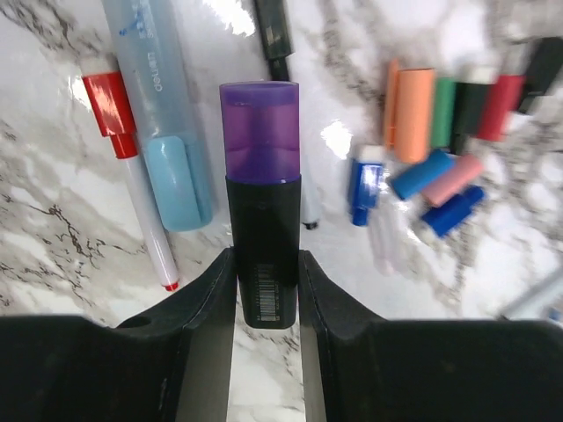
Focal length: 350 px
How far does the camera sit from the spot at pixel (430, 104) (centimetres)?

14.5 centimetres

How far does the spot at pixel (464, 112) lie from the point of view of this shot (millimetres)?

157 millimetres

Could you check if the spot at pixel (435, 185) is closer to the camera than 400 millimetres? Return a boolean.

True

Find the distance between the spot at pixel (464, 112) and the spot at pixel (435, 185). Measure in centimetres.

3.7 centimetres

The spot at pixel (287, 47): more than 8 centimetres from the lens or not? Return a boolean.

True

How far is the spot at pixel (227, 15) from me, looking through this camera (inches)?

5.5 inches

